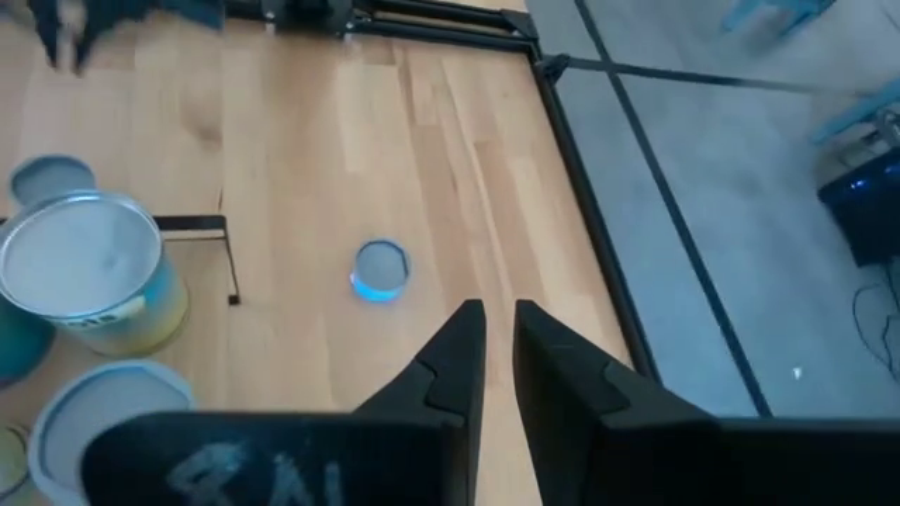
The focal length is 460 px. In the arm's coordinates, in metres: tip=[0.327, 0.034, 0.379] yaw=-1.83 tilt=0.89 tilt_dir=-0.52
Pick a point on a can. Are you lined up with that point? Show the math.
Can: pixel (89, 274)
Going straight down, the gripper lands at: (339, 456)
Gap right in the picture ≈ -0.149 m
Gap up in the picture ≈ 0.059 m
Picture right, in the arm's axes = (cos(yaw), sin(yaw)) = (cos(-1.83), sin(-1.83)) = (-0.256, -0.967)
Picture up, in the arm's axes = (-sin(yaw), cos(yaw)) = (0.967, -0.256)
Move = gap right * picture right + gap up * picture up = -0.149 * (-0.256, -0.967) + 0.059 * (0.967, -0.256) = (0.095, 0.129) m
Goal = tip + move = (0.327, 0.034) + (0.095, 0.129) = (0.422, 0.163) m
Distance to move = sqrt(0.095^2 + 0.129^2) = 0.160 m
Lined up (within 0.02 m)? 0.160 >= 0.02, so no
